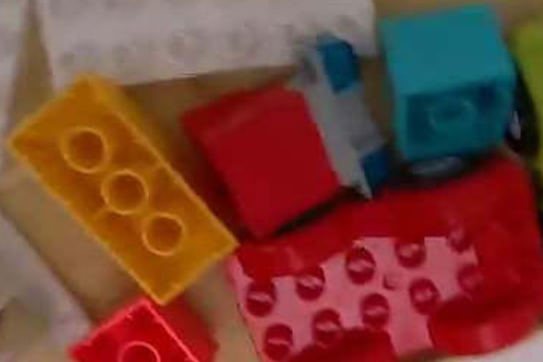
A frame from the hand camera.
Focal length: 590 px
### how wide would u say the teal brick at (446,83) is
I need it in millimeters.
34 mm.

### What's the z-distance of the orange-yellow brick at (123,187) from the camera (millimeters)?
172 mm.

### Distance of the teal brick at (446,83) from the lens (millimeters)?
158 mm.

